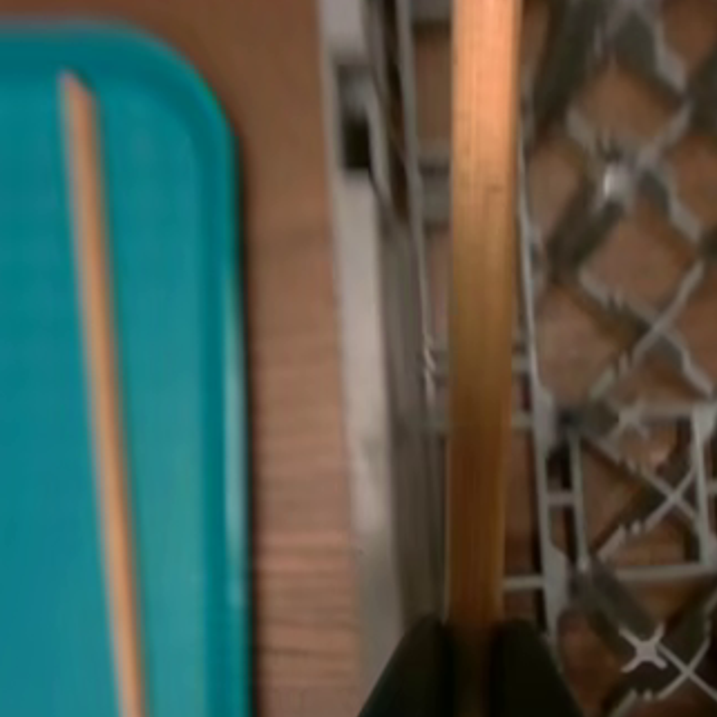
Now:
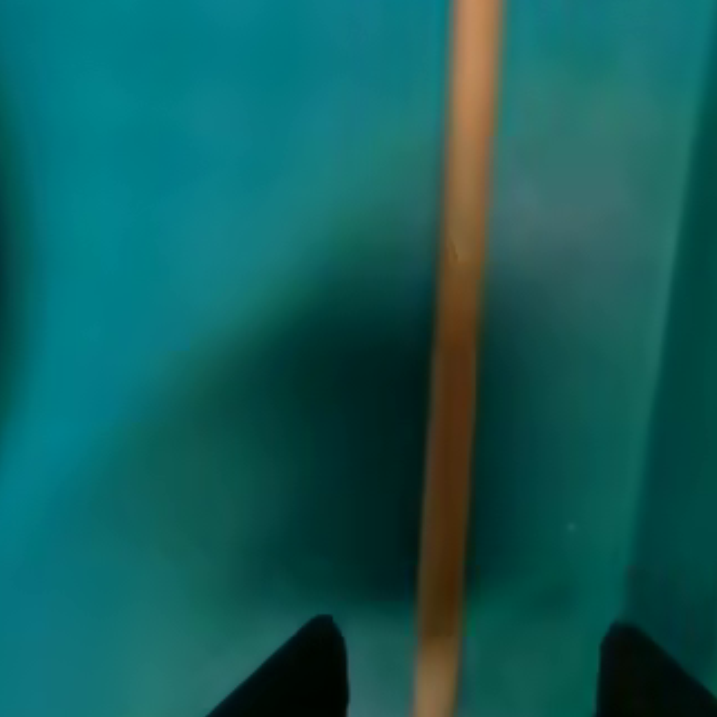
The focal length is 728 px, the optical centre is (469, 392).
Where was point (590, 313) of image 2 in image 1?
[176, 359]
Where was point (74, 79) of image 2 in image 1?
out of view
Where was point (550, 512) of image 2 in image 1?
[173, 454]
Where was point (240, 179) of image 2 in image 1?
[10, 326]
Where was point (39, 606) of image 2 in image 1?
out of view
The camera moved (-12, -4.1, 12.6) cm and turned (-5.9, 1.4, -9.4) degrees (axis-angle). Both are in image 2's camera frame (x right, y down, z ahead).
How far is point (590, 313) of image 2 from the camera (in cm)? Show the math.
In image 1: (176, 359)
Lens distortion: small
Without the rotation = (176, 359) rotated by (5.9, -1.4, 9.4) degrees = (167, 233)
Shift in x = 167 - 590 = -423 px
Pixels from centre = 167 - 469 = -302 px
Depth = (focal length × move right - pixels from centre × move ahead) / shift = (728 × (-12) - (-302) × 12.6) / (-423) = (-8736 - (-3805.2)) / (-423) = -4930.8 / (-423) = 11.7 cm
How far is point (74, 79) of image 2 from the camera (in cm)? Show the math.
In image 1: out of view, so can't triangulate
Depth by eye ≈ 11.0 cm
